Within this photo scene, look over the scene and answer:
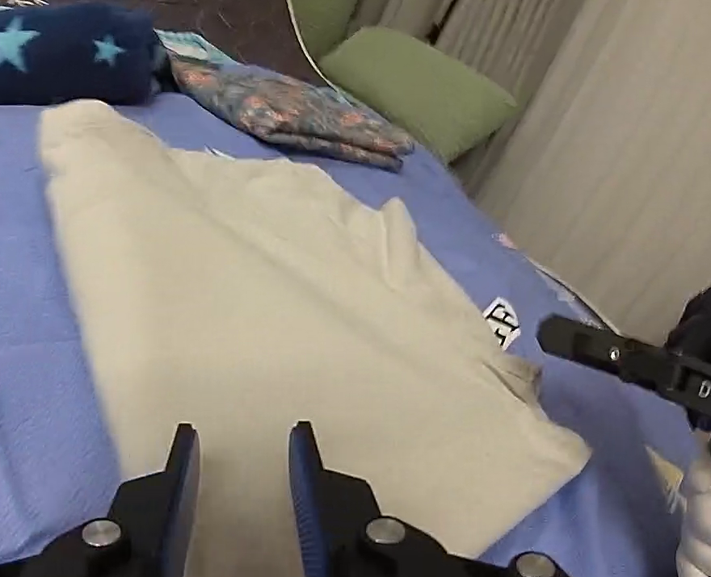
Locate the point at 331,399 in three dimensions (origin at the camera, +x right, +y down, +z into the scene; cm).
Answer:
(-0.8, 4.2, 18.4)

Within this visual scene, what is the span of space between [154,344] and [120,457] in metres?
0.04

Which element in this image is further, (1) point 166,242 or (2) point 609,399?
(2) point 609,399

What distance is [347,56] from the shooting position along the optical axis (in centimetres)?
132.8

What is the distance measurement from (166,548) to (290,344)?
0.415 ft

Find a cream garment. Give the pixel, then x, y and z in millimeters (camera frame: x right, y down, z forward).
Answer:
(267, 306), at (-37, 7, 205)

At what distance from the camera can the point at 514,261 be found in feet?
1.88

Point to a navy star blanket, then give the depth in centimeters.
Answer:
[8,68], 31.9 centimeters

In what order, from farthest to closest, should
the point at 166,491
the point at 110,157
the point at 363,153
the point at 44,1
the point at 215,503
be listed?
the point at 44,1 > the point at 363,153 > the point at 110,157 > the point at 215,503 > the point at 166,491

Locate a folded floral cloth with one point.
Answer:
(299, 112)

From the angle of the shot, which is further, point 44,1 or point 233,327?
point 44,1

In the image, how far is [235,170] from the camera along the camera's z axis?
0.32 m

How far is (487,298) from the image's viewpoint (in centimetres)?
36.9

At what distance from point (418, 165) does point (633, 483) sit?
49.5 cm

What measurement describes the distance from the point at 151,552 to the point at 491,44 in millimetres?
1477

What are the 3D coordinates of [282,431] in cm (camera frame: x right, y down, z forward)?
(-2.4, 4.8, 16.3)

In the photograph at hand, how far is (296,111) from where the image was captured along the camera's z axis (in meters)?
0.47

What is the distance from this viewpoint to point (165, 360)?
0.16m

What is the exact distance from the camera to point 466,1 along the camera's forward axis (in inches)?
50.99

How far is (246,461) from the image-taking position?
5.83 inches
